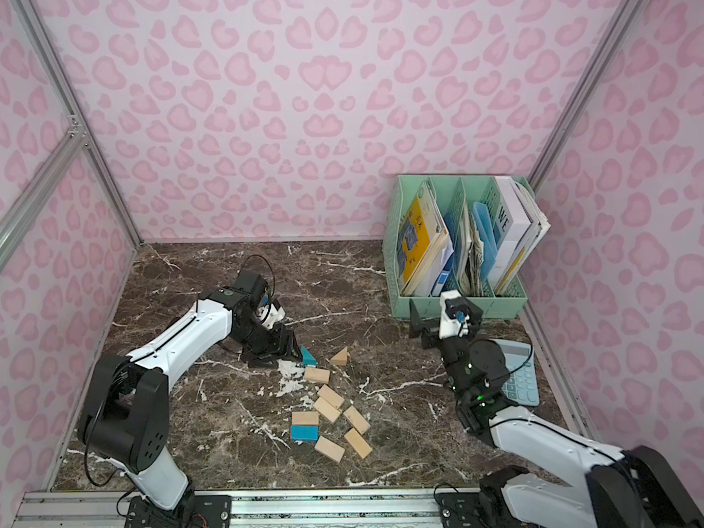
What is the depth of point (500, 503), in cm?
65.1
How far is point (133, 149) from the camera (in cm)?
102.3
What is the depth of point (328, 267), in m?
1.17
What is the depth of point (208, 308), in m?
0.61
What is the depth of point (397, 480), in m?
0.79
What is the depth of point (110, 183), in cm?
107.4
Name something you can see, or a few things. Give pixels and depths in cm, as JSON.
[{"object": "wooden block", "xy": [311, 374], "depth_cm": 93.4}, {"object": "wooden triangle block", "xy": [340, 359], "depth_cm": 95.5}, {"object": "blue folder", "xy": [484, 227], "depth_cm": 91.1}, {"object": "wooden block", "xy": [354, 415], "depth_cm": 86.9}, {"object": "white book", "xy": [530, 225], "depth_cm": 89.8}, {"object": "teal rectangular block", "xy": [297, 432], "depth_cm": 84.5}]
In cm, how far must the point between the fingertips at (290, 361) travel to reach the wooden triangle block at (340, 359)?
16.2
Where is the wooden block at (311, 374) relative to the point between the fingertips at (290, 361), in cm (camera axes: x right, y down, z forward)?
5.0, 5.1, 8.6
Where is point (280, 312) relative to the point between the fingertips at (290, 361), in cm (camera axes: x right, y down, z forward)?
-2.1, -10.7, 1.0
